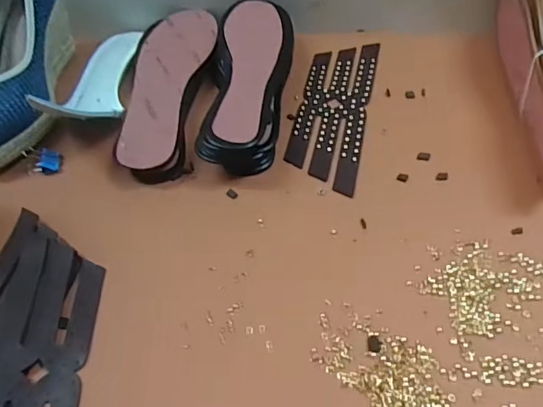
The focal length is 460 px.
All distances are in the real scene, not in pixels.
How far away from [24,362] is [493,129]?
44.5cm

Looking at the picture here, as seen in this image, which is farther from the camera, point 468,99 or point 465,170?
point 468,99

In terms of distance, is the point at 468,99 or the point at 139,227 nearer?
the point at 139,227

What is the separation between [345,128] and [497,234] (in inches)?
6.57

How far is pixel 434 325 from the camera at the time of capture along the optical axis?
331mm

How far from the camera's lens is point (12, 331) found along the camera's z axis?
1.111 feet

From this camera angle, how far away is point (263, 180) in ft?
1.400

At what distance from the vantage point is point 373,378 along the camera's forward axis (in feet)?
1.019

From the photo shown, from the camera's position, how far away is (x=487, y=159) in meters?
0.422

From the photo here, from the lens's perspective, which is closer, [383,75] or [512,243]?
[512,243]

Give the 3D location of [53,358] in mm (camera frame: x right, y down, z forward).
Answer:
(-155, 110, 328)

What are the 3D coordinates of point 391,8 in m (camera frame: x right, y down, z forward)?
(0.136, -0.221, 0.533)

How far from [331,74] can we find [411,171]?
0.152m

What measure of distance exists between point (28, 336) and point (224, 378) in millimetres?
149

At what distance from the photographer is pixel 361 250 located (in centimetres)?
37.3

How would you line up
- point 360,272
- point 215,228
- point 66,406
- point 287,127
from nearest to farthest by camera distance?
point 66,406 → point 360,272 → point 215,228 → point 287,127

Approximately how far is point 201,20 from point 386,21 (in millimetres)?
214

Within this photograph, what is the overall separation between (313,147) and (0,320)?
0.296 metres

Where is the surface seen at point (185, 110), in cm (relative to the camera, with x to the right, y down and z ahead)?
(-8.6, -9.2, 46.5)

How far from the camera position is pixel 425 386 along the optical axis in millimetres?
305

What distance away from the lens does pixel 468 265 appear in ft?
1.172

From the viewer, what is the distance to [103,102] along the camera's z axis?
0.501m

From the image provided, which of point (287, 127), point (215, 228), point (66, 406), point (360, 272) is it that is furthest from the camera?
point (287, 127)
